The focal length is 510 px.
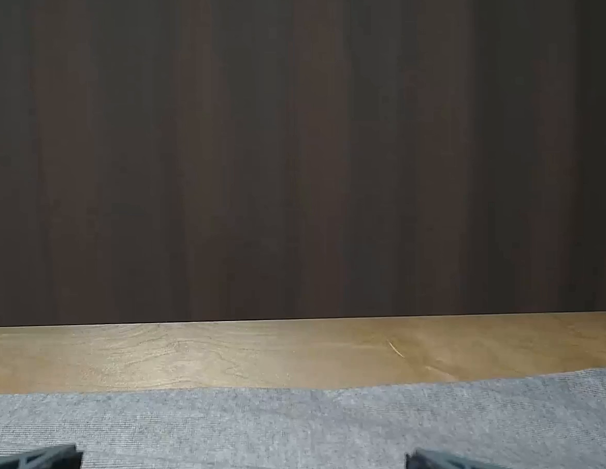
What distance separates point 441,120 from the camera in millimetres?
949

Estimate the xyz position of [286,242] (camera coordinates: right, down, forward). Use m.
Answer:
(-0.029, 0.011, 0.966)

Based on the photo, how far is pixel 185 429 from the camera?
0.802 feet

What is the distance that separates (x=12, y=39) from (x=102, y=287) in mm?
495

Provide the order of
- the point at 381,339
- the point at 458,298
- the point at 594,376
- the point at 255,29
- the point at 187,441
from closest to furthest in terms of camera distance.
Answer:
the point at 187,441
the point at 594,376
the point at 381,339
the point at 255,29
the point at 458,298

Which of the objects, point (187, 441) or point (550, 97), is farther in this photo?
point (550, 97)

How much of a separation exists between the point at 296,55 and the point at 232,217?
0.307 m

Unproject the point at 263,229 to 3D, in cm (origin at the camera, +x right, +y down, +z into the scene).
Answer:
(-7.1, -1.4, 96.0)

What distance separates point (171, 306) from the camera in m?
0.973

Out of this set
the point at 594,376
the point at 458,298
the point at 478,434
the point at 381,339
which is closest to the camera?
the point at 478,434

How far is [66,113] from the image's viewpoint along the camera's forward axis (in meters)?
0.904

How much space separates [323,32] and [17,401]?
81.4 centimetres

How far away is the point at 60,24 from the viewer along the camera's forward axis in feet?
2.892

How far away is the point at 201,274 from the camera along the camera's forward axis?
3.167 ft

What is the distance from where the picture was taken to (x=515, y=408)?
279 mm

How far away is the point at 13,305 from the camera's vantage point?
953 millimetres

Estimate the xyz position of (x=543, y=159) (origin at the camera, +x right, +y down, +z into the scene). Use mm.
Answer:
(450, -144, 970)

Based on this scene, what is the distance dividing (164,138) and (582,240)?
0.823 metres

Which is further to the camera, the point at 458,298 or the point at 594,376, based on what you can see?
the point at 458,298

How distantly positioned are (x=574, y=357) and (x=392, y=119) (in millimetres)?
644

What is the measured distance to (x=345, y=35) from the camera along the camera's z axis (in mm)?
917

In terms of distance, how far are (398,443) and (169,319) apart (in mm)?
802

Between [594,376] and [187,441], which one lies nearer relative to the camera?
[187,441]
